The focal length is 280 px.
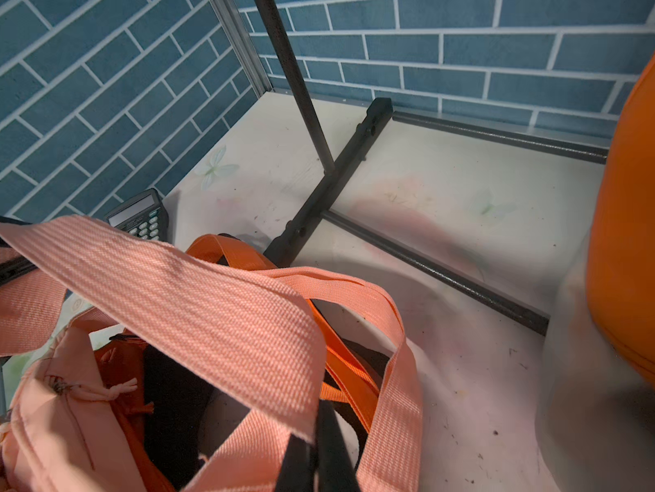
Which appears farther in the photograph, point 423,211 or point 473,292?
point 423,211

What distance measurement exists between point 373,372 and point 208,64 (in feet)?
2.045

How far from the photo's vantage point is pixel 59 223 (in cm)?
13.0

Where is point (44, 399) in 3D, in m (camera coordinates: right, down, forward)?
(-0.226, 0.114, 0.201)

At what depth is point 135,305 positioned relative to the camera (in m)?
0.099

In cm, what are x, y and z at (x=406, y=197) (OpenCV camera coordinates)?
(10.0, -5.7, 36.2)

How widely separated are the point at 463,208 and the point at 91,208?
629 mm

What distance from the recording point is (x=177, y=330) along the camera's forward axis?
9.4 centimetres

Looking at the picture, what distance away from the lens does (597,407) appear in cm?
20.9

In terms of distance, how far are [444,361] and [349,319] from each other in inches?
3.74

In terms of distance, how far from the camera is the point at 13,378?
1.333 ft

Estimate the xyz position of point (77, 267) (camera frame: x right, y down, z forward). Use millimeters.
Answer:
(-107, 9, 111)

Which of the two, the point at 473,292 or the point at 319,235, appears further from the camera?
the point at 319,235

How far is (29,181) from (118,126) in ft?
0.528

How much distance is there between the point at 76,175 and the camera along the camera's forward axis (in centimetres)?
46.5

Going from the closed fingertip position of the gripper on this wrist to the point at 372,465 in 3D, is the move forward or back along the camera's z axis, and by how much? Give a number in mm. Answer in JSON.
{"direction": "forward", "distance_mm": 68}

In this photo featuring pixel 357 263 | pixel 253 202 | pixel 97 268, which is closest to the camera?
pixel 97 268

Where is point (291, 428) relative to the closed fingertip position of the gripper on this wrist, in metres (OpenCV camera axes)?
(-0.005, -0.005, -0.017)

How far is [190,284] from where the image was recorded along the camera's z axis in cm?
11.0

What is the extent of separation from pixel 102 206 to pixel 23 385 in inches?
15.51

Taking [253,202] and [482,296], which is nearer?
[482,296]

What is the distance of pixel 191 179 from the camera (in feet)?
1.775

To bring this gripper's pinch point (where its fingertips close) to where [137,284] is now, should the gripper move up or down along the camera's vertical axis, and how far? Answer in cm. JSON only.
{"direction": "up", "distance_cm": 3.9}

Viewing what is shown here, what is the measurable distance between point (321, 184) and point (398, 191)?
103mm

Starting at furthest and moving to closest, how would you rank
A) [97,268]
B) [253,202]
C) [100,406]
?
[253,202], [100,406], [97,268]

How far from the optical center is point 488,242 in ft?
0.992

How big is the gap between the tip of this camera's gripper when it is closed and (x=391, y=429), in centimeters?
11.3
